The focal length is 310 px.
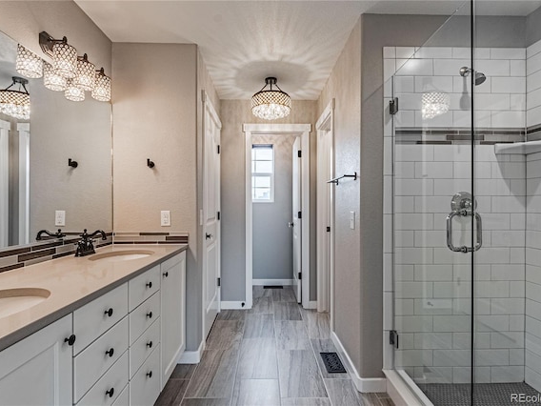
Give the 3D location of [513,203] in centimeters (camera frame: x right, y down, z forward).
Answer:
(138, 0, 176)

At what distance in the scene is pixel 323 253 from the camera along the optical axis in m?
3.50

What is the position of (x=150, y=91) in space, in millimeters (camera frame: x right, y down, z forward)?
(-948, -871, 2421)

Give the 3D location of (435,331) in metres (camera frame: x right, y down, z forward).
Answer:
(0.98, 0.76, 1.84)

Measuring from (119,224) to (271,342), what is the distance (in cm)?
166

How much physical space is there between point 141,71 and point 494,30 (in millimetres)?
2366

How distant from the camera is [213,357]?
2501mm

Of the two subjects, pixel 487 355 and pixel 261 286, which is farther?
pixel 261 286

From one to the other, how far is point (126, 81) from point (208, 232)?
1451 millimetres

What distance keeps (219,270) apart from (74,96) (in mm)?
2226

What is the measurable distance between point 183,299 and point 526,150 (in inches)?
95.6

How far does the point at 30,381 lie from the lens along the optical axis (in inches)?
33.1

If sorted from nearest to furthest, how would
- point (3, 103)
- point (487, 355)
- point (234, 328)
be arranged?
point (3, 103) → point (487, 355) → point (234, 328)

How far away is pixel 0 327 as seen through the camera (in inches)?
30.9

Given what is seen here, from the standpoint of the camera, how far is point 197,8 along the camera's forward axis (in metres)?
1.99

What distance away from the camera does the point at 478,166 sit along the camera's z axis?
1.71 meters

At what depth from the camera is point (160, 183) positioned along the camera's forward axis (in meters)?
2.42

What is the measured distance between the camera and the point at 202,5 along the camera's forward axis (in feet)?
6.45

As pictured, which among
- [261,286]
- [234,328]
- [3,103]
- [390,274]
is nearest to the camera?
[3,103]

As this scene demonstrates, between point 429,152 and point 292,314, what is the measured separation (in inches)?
93.5

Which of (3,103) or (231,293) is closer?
(3,103)

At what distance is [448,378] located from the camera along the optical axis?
1720mm

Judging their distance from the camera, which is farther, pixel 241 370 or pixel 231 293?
pixel 231 293
